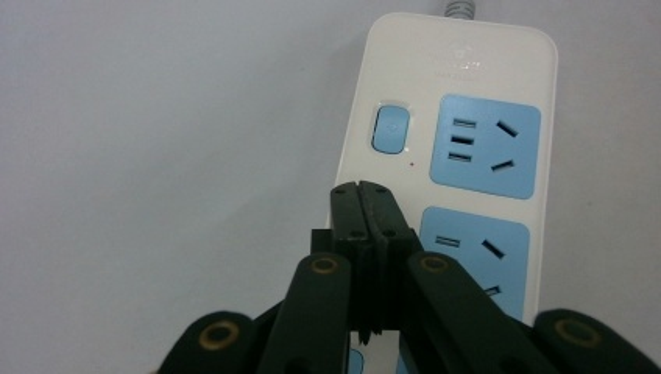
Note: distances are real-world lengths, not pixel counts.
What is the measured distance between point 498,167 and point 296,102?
93 mm

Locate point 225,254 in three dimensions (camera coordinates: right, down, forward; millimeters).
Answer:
(-45, 30, 146)

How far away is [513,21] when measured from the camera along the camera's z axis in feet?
0.528

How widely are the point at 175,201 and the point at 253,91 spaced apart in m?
0.064

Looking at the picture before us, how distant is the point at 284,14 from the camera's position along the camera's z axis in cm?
17.4

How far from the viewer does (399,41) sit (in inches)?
5.15

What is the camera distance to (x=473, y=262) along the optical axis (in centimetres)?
10.8

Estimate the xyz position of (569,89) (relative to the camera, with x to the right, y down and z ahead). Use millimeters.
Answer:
(108, -43, 150)

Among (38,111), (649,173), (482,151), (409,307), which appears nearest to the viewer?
(409,307)

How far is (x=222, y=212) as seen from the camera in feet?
0.494

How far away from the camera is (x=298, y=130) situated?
15.7 cm

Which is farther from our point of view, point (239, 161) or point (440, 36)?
point (239, 161)

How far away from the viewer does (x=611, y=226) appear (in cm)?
13.4

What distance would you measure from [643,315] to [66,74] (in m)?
0.283

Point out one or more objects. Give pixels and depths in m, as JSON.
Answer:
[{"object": "blue switch", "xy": [390, 128], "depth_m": 0.122}, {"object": "strip", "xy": [470, 70], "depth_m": 0.124}]

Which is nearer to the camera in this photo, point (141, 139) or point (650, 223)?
point (650, 223)

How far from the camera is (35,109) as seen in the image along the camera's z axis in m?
0.174

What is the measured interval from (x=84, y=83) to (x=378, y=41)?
0.153 metres
